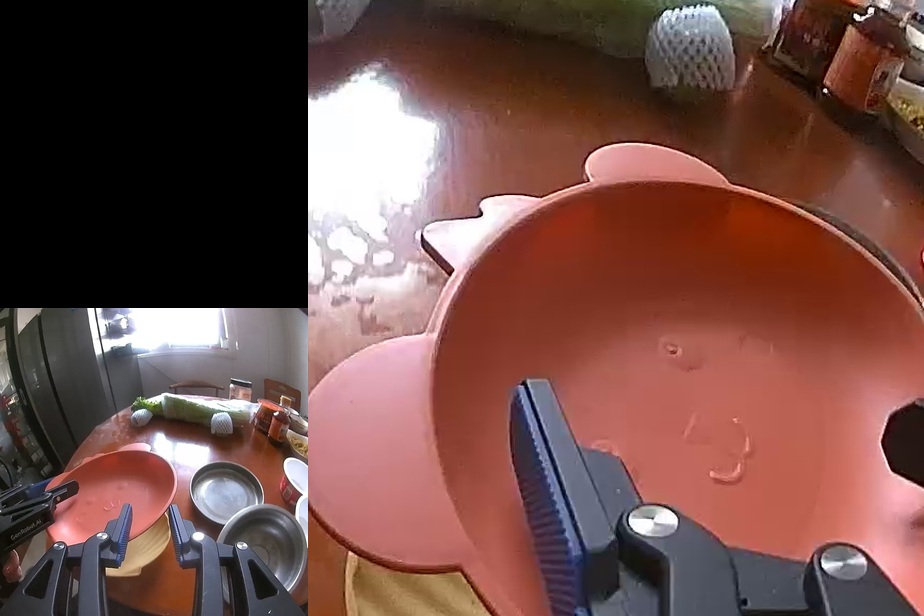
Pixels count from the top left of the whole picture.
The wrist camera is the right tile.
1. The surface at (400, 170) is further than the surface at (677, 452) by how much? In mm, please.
138 millimetres
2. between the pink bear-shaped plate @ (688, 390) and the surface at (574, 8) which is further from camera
the surface at (574, 8)
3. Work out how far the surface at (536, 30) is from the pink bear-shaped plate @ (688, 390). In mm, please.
353 millimetres
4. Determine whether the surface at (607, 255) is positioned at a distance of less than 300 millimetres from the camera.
yes
